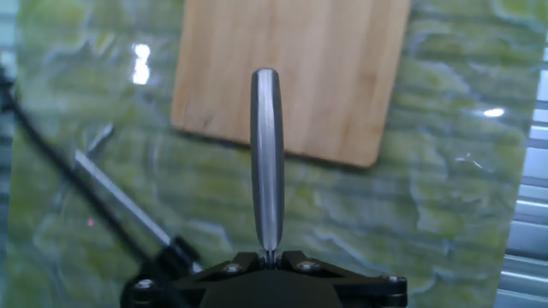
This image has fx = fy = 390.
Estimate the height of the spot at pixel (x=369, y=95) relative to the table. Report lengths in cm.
1.6
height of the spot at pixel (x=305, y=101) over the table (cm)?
1.6
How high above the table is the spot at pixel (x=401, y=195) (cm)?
0.0
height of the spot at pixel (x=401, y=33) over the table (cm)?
1.6
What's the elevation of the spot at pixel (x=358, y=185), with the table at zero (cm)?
0.0
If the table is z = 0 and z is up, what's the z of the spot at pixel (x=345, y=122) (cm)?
1.6
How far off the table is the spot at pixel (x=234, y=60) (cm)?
1.5
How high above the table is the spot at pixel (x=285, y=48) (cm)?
1.6
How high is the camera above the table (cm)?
43.8
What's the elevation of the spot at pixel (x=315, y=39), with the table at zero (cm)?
1.6
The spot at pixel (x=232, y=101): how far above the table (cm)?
1.5
